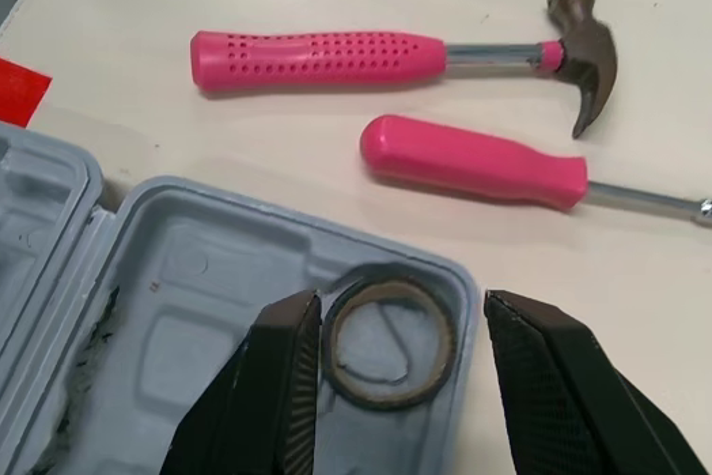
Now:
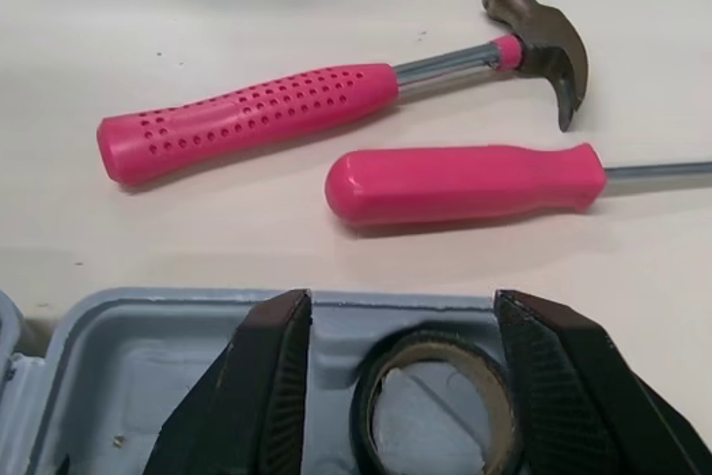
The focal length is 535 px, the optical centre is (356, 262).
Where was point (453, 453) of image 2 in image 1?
[390, 364]
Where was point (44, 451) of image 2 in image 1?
[104, 278]
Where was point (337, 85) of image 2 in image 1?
[395, 50]
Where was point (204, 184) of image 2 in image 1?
[262, 106]
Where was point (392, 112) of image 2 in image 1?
[435, 83]
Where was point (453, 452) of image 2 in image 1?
[386, 359]
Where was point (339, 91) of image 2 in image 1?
[394, 56]
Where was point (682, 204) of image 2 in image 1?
[652, 229]
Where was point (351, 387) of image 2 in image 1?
[329, 296]
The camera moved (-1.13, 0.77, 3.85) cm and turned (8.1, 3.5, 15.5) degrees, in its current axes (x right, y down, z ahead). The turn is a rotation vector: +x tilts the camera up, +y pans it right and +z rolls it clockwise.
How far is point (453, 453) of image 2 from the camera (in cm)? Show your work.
Match in image 1: (390, 364)
Lens distortion: small
With the camera's turn undone = (390, 364) rotated by (-8.1, -3.5, -15.5) degrees = (396, 435)
Shift in x = 396 - 453 = -57 px
Pixels from centre = 396 - 356 = 40 px
Depth = (focal length · move right - pixels from centre · move ahead) / shift = (535 · (-1.13) - 40 · 3.85) / (-57) = (-604.55 - 154) / (-57) = -758.55 / (-57) = 13.3 cm
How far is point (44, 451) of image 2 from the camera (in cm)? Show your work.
Match in image 1: (104, 278)
Lens distortion: small
With the camera's turn undone = (104, 278) rotated by (-8.1, -3.5, -15.5) degrees = (81, 431)
Shift in x = 81 - 44 = 37 px
Pixels from centre = 81 - 356 = -275 px
Depth = (focal length · move right - pixels from centre · move ahead) / shift = (535 · (-1.13) - (-275) · 3.85) / 37 = (-604.55 - (-1058.75)) / 37 = 454.2 / 37 = 12.3 cm
